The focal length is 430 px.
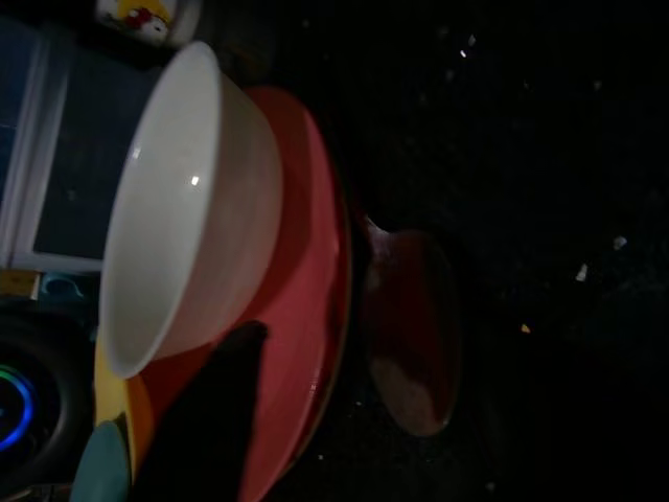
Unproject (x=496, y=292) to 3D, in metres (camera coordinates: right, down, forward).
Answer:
(0.041, 0.011, 0.114)

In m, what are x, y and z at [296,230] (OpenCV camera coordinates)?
(-0.018, -0.008, 0.179)

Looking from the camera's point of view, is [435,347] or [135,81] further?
[135,81]

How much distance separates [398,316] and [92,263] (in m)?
0.36

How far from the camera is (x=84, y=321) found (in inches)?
14.75

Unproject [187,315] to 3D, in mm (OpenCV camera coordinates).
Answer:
(-56, 24, 156)

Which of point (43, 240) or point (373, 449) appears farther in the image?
point (43, 240)

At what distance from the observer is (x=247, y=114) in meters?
0.17

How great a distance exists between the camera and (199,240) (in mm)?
140

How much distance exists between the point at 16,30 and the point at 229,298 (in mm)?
402

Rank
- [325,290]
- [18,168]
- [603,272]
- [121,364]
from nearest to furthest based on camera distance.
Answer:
[603,272], [325,290], [121,364], [18,168]

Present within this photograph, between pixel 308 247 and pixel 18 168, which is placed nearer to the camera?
pixel 308 247

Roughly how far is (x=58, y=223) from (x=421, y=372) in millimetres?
374

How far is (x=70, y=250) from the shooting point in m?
0.38

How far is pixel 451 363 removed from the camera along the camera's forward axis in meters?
0.12

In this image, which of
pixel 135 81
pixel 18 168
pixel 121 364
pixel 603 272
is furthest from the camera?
pixel 135 81

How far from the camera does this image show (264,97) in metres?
0.21

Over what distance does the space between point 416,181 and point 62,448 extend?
37.6cm

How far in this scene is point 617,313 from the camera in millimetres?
91

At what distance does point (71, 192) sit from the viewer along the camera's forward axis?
381 millimetres

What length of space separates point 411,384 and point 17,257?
0.38 m

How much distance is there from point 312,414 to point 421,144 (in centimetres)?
10.2

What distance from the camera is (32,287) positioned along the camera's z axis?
0.43 m
